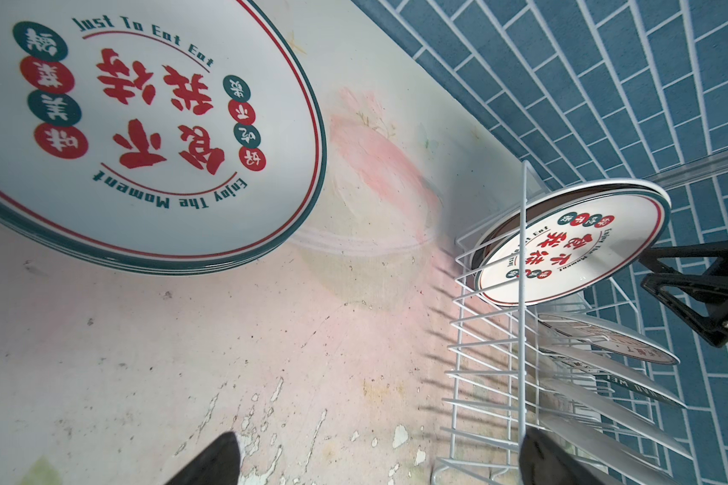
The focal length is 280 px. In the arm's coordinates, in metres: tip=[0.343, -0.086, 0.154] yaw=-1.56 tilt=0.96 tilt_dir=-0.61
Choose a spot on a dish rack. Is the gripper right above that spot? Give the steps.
Dish rack: at (484, 401)
Spot straight below the gripper: (241, 398)
Error right in the image ≈ 0.306 m
Error up in the image ≈ -0.027 m
Image right, in the arm's axes = (cos(yaw), sin(yaw)) = (cos(-1.56), sin(-1.56)) = (0.011, -1.000)
Image up, in the arm's axes = (-sin(yaw), cos(yaw)) = (1.000, 0.011)
Move = error right × image right + error up × image up = 0.306 × (0.011, -1.000) + (-0.027) × (1.000, 0.011) = (-0.024, -0.306) m
New position = tip + move = (0.343, -0.086) + (-0.024, -0.306) = (0.319, -0.392) m
Distance to move = √((-0.024)² + (-0.306)²) = 0.307 m
Lined up (within 0.02 m)? 0.307 ≥ 0.02, so no
